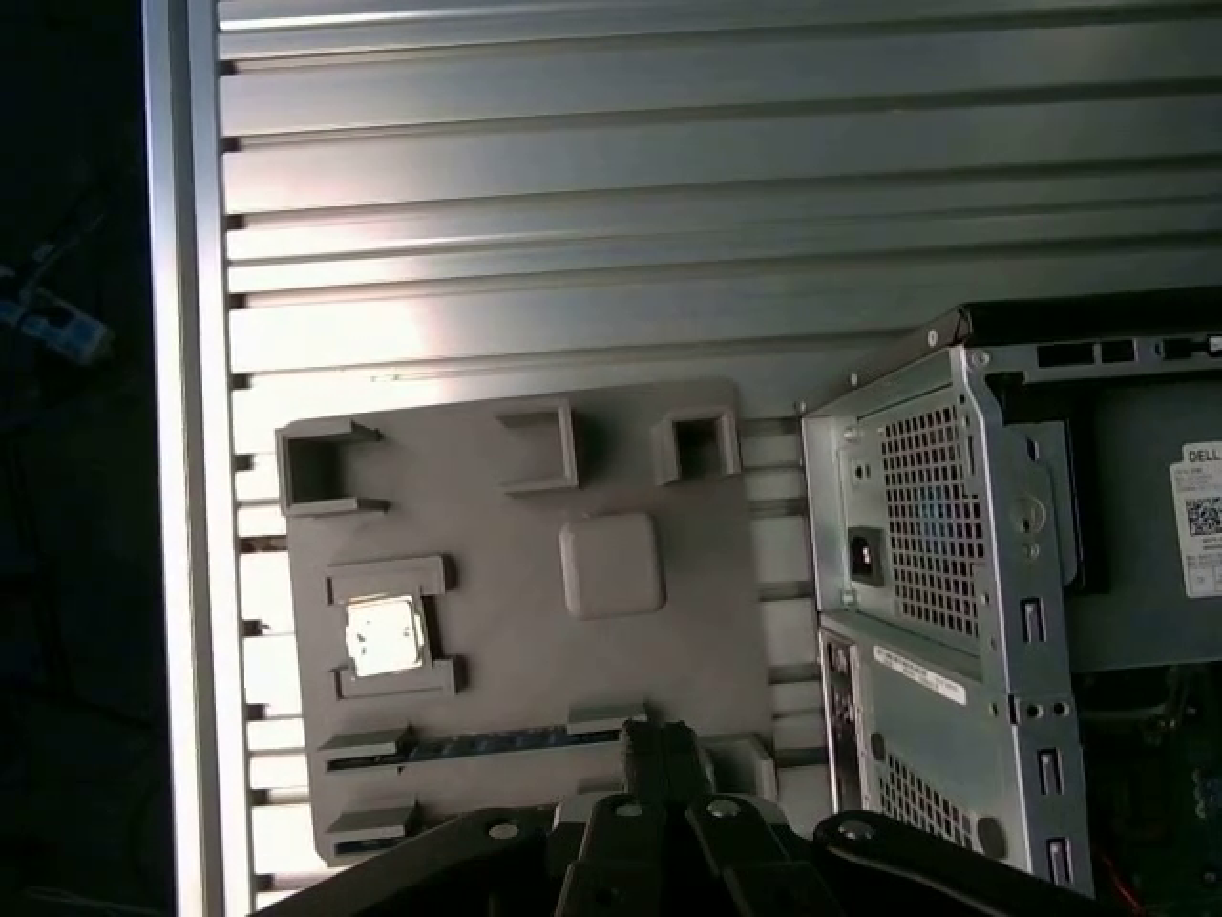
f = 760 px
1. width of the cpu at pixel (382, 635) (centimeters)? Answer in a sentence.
The cpu at pixel (382, 635) measures 3.5 cm across.
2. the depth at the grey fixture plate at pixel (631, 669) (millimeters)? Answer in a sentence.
The distance from the camera to the grey fixture plate at pixel (631, 669) is 354 mm.
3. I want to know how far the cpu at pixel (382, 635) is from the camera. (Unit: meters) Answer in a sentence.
The distance between the lens and the cpu at pixel (382, 635) is 0.341 m.
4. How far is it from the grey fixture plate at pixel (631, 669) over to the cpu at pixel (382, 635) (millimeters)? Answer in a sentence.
A string stretched from the grey fixture plate at pixel (631, 669) to the cpu at pixel (382, 635) would measure 115 mm.
